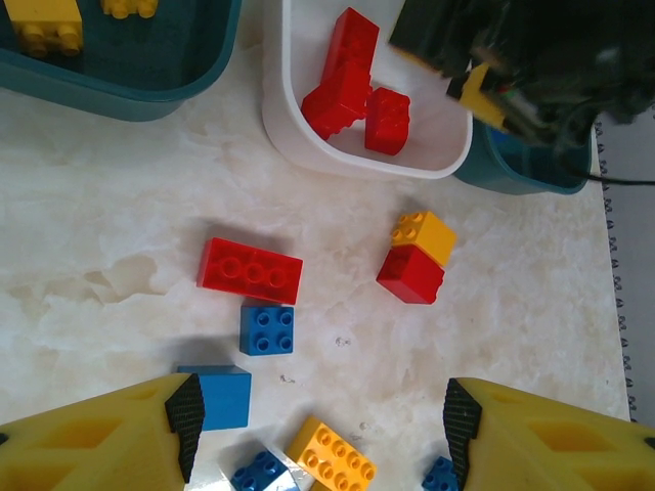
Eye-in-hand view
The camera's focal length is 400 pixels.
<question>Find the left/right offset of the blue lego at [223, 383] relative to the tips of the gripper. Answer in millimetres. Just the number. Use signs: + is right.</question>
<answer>-59</answer>
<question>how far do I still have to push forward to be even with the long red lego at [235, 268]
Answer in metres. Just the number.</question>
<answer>0.155</answer>
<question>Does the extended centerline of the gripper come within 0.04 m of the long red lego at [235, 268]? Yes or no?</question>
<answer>no</answer>
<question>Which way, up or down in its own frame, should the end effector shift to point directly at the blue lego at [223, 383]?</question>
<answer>down</answer>
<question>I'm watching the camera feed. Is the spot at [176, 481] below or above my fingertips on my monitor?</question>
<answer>below</answer>
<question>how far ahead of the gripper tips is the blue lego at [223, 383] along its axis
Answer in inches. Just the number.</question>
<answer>4.3</answer>
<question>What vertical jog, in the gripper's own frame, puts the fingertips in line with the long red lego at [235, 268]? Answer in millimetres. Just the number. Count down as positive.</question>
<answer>52</answer>
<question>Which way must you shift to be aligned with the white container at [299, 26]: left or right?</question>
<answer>left</answer>
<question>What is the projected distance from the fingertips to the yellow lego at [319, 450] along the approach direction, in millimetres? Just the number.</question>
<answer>119</answer>
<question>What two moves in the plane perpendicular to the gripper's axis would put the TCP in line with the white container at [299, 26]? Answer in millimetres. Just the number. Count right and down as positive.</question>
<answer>[-20, -92]</answer>
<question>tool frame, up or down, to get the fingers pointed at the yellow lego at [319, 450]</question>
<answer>down</answer>
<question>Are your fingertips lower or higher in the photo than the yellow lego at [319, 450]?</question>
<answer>higher</answer>
